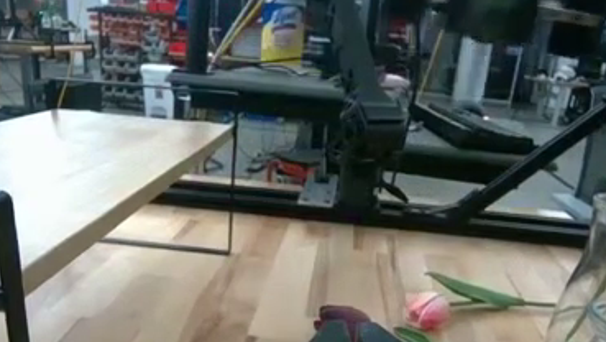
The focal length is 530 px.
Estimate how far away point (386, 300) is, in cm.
53.9
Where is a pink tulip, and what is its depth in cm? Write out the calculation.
Location: (426, 305)
Opposite edges: (406, 310), (449, 310)
Size in the image = 449 - 406 = 43 px
True size ≈ 3.8 cm
Distance from the camera = focal length · true size / size in the image = 530 · 3.8 / 43 = 46.8 cm
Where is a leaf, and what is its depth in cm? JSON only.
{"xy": [462, 288], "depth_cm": 55.0}
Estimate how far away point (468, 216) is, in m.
0.74
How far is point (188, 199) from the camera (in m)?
0.76
